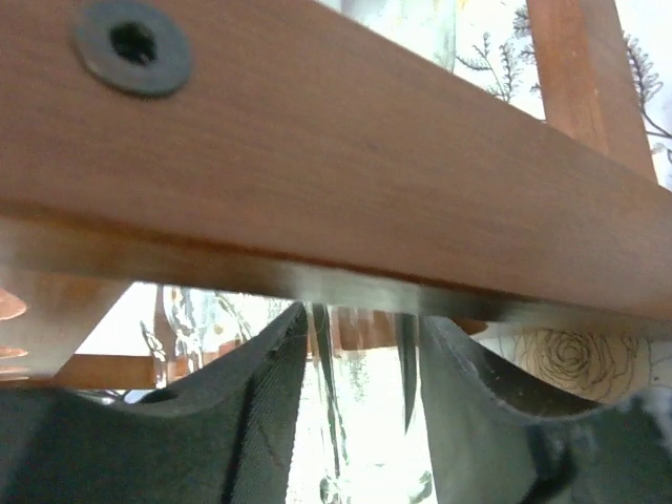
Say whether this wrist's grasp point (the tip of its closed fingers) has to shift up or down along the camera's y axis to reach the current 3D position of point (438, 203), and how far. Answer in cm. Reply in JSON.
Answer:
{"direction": "up", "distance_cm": 2.6}

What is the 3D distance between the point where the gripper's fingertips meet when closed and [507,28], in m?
0.120

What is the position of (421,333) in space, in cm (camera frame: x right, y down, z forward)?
(2.5, 2.4, 13.0)

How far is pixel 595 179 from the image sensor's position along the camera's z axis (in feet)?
0.241

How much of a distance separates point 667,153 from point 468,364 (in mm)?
80

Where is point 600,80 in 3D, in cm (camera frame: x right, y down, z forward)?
(5.4, -3.5, 9.0)

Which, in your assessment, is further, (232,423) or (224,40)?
(232,423)

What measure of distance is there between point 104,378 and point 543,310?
40.8 cm

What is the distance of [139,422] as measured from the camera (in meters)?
0.044

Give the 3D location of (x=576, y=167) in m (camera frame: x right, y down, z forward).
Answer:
(0.039, -0.014, 0.071)

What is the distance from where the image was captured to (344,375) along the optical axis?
4.73 inches

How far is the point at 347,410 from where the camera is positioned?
0.120 metres

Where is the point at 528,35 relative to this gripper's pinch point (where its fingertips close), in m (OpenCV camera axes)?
(0.060, -0.098, 0.010)

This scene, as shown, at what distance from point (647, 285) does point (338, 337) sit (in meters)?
0.073

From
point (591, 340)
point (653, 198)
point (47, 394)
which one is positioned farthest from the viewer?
point (591, 340)

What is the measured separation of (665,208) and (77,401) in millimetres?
103

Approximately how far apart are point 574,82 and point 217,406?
0.092 meters

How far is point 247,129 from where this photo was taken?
4.1cm

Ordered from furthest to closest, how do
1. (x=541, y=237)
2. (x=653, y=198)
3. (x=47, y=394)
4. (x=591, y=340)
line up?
1. (x=591, y=340)
2. (x=653, y=198)
3. (x=541, y=237)
4. (x=47, y=394)

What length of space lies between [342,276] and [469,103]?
0.102ft

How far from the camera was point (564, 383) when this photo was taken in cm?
12.7

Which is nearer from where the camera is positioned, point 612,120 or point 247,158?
point 247,158

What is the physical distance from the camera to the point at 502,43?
0.169 m

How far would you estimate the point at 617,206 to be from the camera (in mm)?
76

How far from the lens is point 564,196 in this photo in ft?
0.220

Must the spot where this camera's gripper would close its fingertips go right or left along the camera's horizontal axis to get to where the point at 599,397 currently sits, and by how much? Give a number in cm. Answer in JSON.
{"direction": "right", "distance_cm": 6.2}

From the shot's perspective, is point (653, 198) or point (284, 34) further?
point (653, 198)
